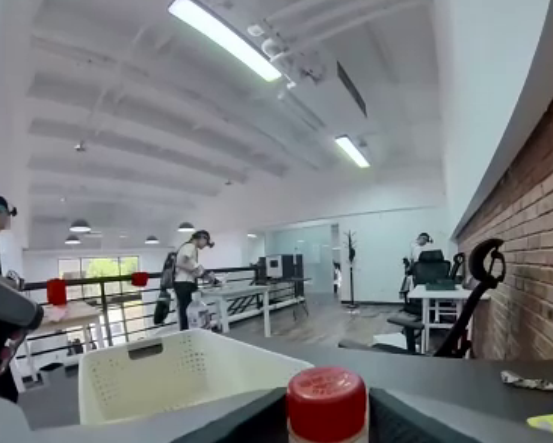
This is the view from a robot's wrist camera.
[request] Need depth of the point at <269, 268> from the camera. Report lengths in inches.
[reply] 178.3 in
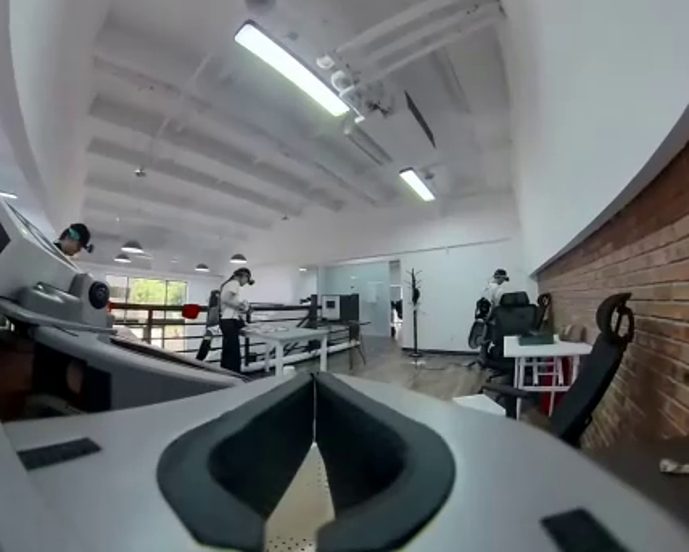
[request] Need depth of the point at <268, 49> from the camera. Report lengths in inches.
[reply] 49.9 in
